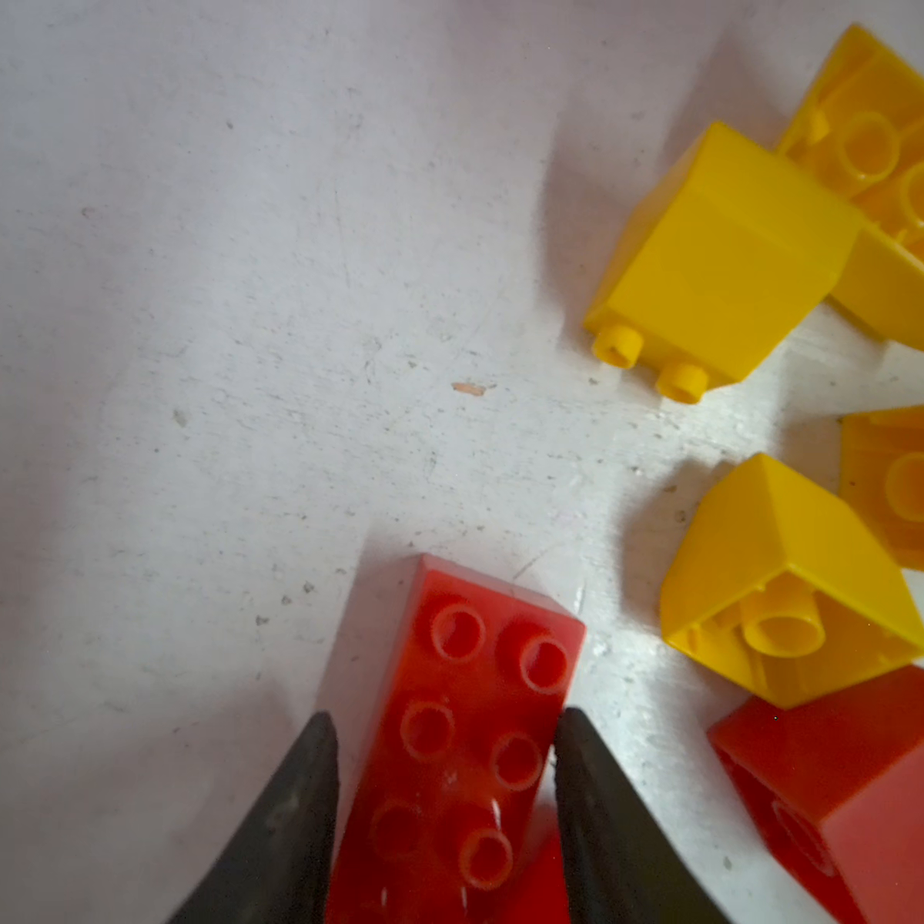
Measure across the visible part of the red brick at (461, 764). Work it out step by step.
True span ≈ 3.0 cm
Edge pixels: (373, 738), (539, 787)
Span in the image = √((539 − 373)² + (787 − 738)²) = 173 px
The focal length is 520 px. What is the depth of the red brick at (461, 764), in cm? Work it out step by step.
Distance = focal length × true span / span in the image = 520 × 3.0 / 173 = 9.0 cm
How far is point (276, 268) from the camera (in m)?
0.11
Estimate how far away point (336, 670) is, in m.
0.11
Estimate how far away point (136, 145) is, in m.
0.11
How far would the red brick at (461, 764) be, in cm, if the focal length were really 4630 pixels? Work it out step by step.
Distance = focal length × true span / span in the image = 4630 × 3.0 / 173 = 80.3 cm
